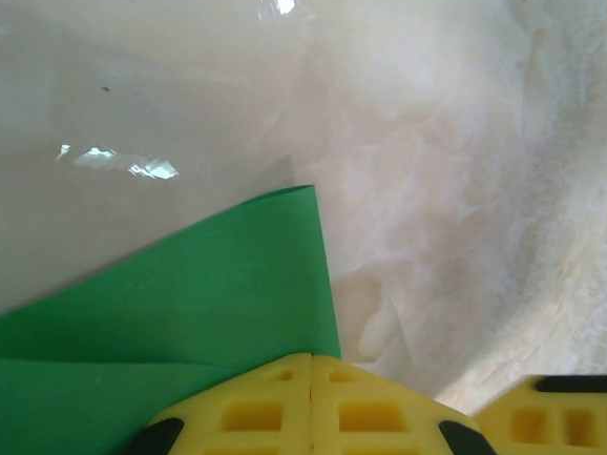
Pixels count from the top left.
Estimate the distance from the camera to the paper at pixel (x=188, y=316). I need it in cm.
7.0 centimetres

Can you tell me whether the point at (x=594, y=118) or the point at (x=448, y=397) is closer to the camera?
The point at (x=448, y=397)

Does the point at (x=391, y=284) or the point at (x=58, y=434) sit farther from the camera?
The point at (x=391, y=284)

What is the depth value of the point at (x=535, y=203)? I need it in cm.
15.6 centimetres

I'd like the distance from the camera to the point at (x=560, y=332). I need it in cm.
22.0 centimetres

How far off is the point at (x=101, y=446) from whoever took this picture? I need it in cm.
6.6 centimetres

